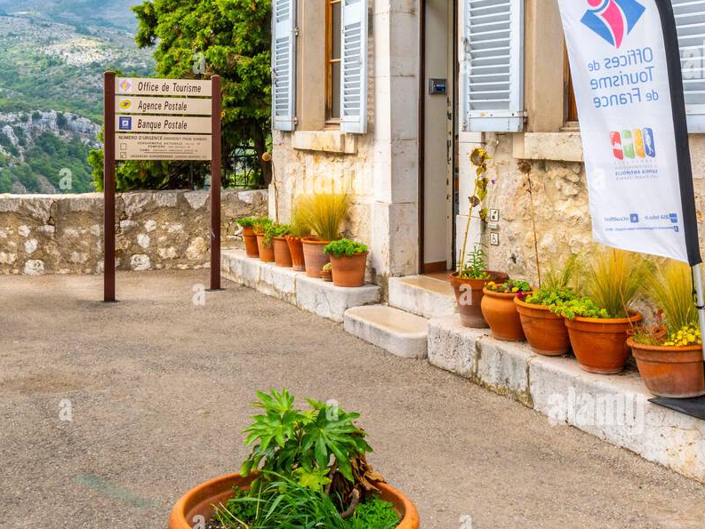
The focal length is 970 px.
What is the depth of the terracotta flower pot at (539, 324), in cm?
482.0
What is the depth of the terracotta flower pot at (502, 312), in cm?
516.8
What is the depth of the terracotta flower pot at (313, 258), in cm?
755.5
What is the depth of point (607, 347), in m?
4.473
